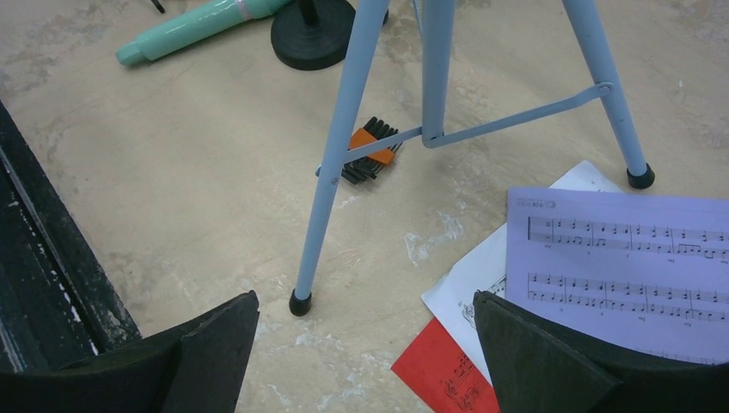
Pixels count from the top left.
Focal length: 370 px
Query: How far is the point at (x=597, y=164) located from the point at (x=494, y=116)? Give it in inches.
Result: About 4.3 in
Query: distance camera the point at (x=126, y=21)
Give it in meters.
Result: About 0.509 m
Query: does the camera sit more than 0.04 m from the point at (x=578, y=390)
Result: Yes
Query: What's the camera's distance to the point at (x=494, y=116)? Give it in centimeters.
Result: About 38.8 cm
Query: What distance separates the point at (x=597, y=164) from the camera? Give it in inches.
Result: About 14.0 in
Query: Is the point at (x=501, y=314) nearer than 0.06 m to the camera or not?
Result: No
